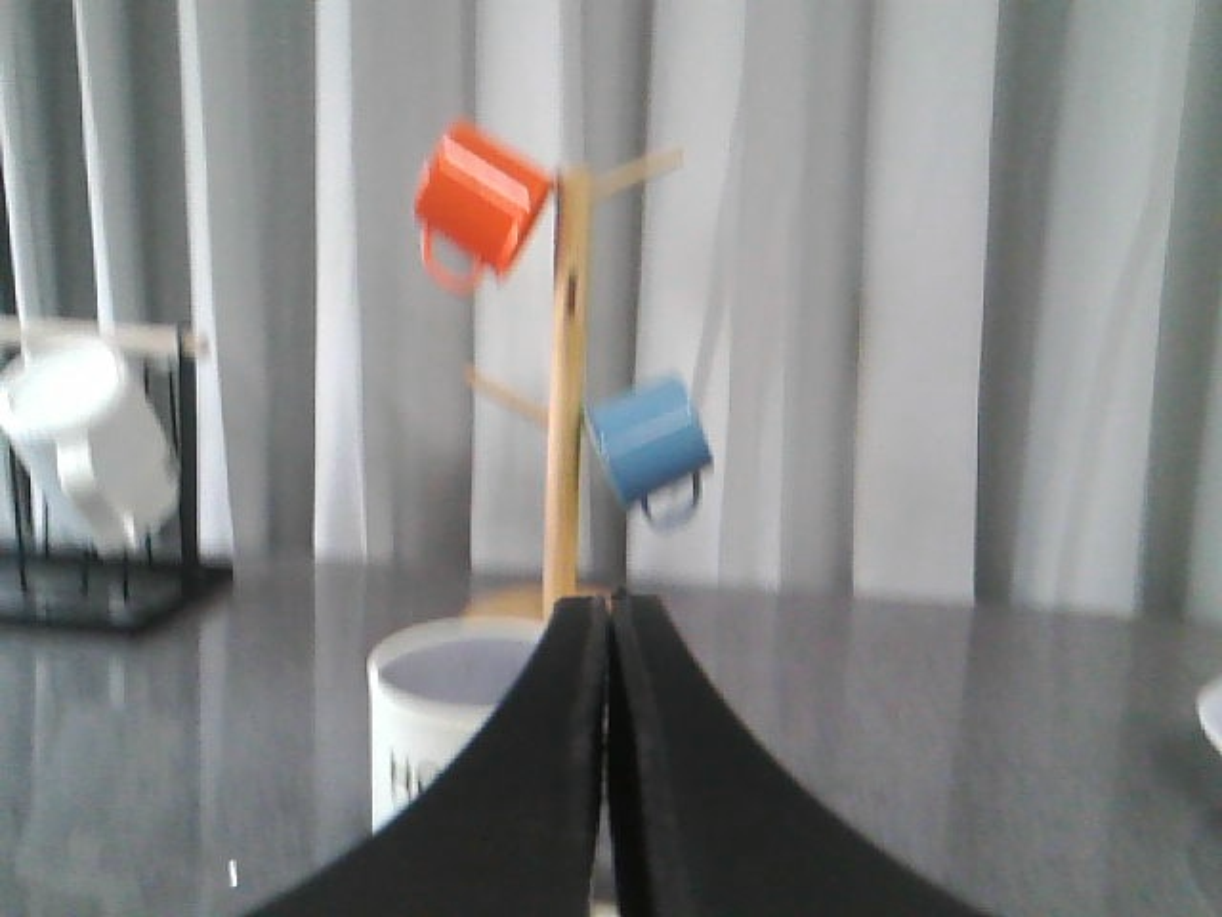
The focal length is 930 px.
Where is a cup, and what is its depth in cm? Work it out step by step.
Position in the image: (482, 195)
Edge pixels: (419, 183), (523, 243)
Size in pixels = sqrt((523 - 419)^2 + (243 - 183)^2) = 120 px
Real size ≈ 7.3 cm
Depth = focal length * real size / size in pixels = 930 * 7.3 / 120 = 56.6 cm
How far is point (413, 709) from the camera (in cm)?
28.7
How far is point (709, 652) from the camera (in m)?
0.60
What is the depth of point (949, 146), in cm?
68.5
